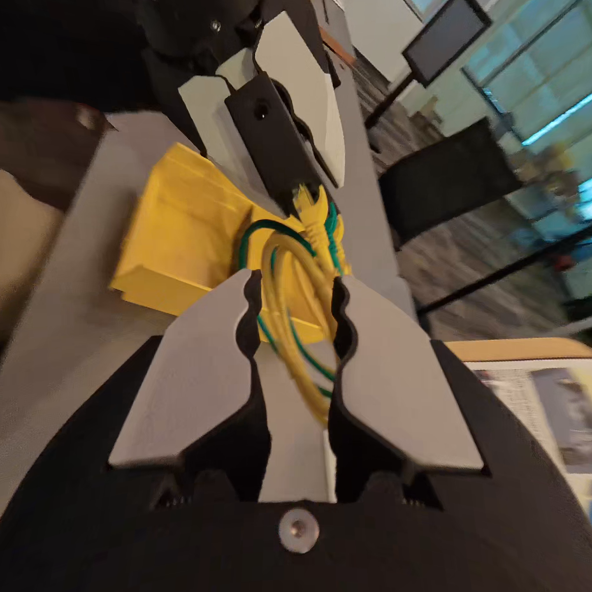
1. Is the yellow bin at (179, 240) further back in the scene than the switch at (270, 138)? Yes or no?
yes
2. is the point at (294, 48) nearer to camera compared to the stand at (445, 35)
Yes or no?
yes
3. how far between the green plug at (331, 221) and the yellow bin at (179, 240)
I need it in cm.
38.9
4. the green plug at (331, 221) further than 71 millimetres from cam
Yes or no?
yes
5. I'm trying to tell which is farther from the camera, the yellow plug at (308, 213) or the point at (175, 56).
point at (175, 56)
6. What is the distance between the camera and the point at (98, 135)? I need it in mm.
1371
